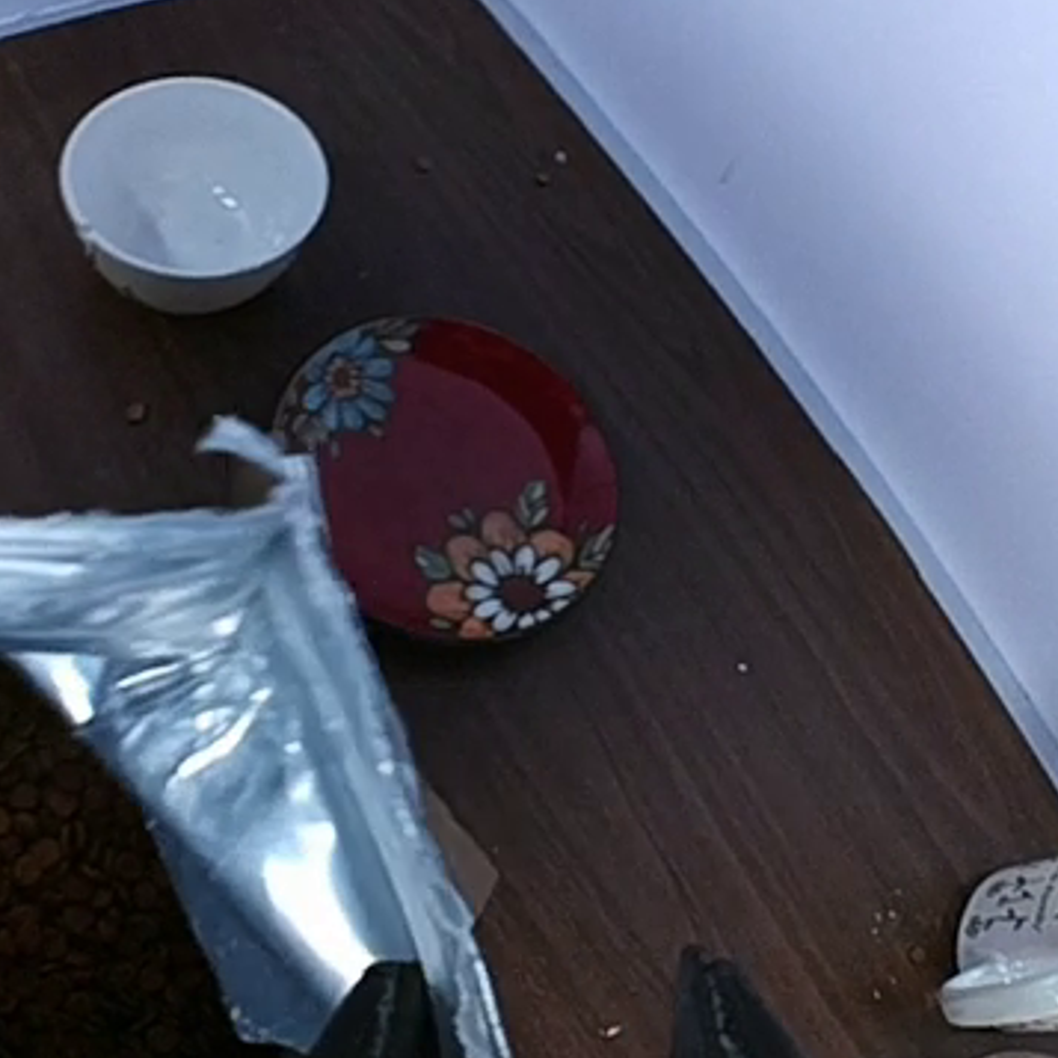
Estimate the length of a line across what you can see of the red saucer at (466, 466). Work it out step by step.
Physical size ≈ 15.7 cm
Edge pixels: (380, 322), (534, 629)
Apparent size = √((534 - 380)² + (629 - 322)²) = 343 px
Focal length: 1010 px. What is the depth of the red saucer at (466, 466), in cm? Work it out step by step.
Depth = focal length × physical size / apparent size = 1010 × 15.7 / 343 = 46.2 cm
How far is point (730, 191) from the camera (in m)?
0.576
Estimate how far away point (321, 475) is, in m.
0.425
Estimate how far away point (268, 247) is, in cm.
43.9
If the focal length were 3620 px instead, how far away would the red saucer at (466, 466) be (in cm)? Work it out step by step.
Depth = focal length × physical size / apparent size = 3620 × 15.7 / 343 = 165.7 cm
